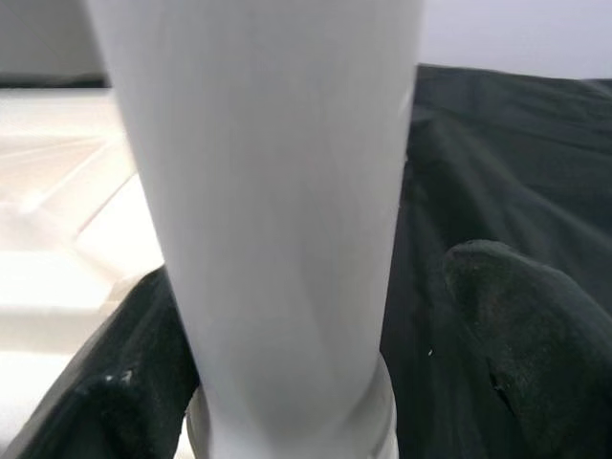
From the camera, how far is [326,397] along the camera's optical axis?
2.40 inches

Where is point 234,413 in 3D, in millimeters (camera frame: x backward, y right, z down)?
(-67, -13, 33)

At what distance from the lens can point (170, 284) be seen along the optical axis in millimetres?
65

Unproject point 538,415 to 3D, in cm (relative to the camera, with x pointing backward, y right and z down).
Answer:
(-6.4, 3.9, 3.2)

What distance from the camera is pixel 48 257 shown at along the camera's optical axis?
0.197 m

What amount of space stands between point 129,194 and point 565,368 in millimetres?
250

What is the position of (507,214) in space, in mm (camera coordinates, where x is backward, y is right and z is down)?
(-217, 113, -6)

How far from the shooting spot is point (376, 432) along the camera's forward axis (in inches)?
3.03

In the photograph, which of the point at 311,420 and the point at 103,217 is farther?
the point at 103,217

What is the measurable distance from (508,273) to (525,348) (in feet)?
0.045

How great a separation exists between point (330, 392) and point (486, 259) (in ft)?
0.147

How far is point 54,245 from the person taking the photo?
0.206 meters

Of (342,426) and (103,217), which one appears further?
(103,217)

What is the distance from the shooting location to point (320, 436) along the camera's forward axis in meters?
0.066

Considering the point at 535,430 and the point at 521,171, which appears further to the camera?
the point at 521,171

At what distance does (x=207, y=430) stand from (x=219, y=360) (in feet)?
0.074

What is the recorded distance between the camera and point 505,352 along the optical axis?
7.3cm

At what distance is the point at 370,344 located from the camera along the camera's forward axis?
70 millimetres

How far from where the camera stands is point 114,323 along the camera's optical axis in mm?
61
